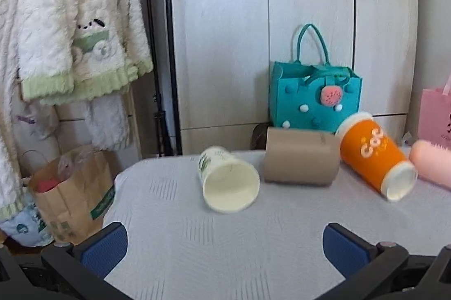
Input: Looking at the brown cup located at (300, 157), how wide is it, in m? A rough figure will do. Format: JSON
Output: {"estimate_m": 0.11}
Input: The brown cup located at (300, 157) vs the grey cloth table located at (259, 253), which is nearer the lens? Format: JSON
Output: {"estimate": "grey cloth table"}
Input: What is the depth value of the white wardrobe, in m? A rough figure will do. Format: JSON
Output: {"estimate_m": 0.98}
